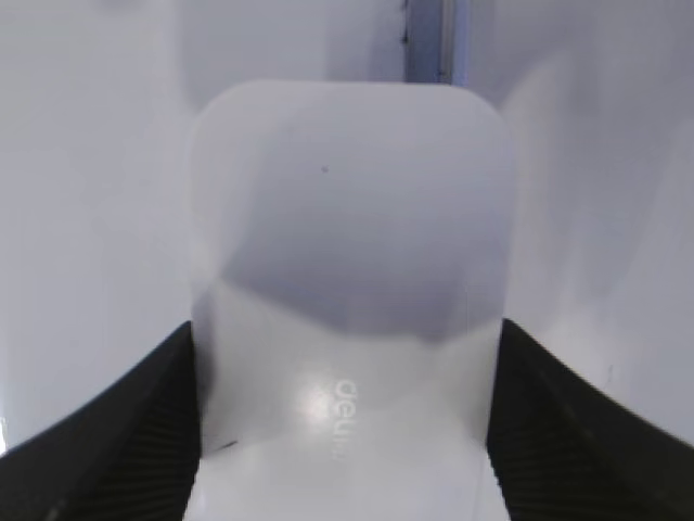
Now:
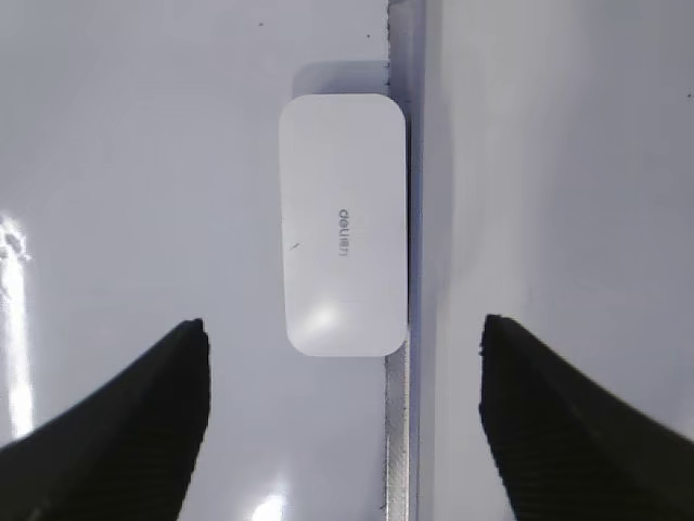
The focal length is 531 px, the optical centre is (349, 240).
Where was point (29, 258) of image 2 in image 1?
out of view
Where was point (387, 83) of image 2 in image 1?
[399, 40]
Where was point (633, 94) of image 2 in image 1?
out of view
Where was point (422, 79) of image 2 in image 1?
[461, 33]
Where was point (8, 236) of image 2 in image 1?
out of view
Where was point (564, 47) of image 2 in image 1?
out of view
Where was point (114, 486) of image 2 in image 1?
on the gripper
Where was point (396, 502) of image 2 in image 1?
out of view
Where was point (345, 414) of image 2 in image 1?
out of view
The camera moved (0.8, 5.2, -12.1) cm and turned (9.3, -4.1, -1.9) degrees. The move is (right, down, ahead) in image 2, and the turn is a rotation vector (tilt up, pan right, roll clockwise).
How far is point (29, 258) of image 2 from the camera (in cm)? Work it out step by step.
Same point in image 1: out of view, so can't triangulate
Depth ≈ 29.9 cm
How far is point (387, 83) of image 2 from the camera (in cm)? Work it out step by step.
Same point in image 1: (399, 40)
Lens distortion: small
With the camera's turn undone = (399, 40) rotated by (-9.3, 4.1, 1.9) degrees = (440, 134)
Parallax in x = 440 − 387 = 53 px
Pixels from centre = 440 − 349 = 91 px
Depth = (focal length × move right − pixels from centre × move ahead) ÷ parallax = (531 × 0.8 − 91 × (-12.1)) ÷ 53 = (424.8 − (-1101.1)) ÷ 53 = 1525.9 ÷ 53 = 28.8 cm
